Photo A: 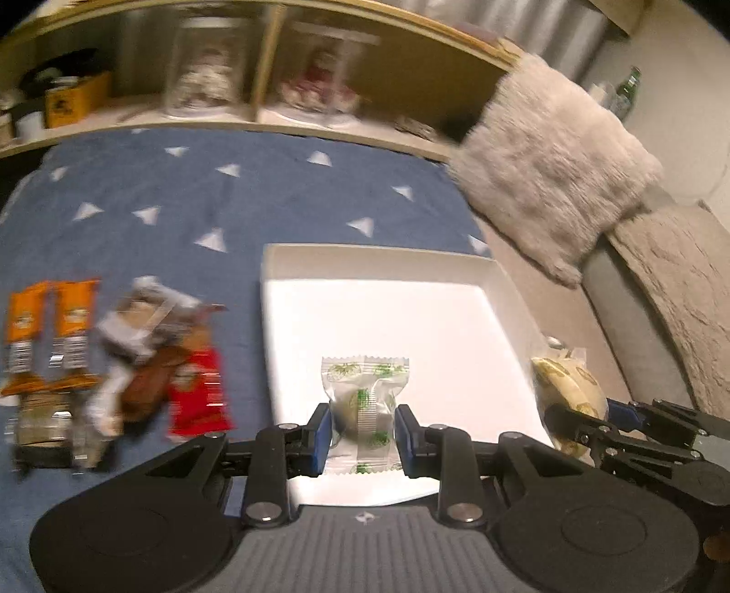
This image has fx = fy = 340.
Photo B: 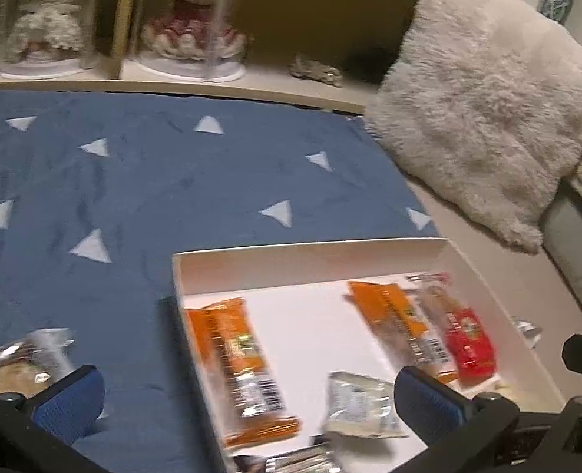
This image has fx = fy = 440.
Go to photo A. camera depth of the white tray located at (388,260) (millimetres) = 399
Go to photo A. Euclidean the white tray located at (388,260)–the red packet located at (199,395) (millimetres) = 260
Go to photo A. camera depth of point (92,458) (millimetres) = 189
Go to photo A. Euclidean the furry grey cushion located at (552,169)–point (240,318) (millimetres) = 547
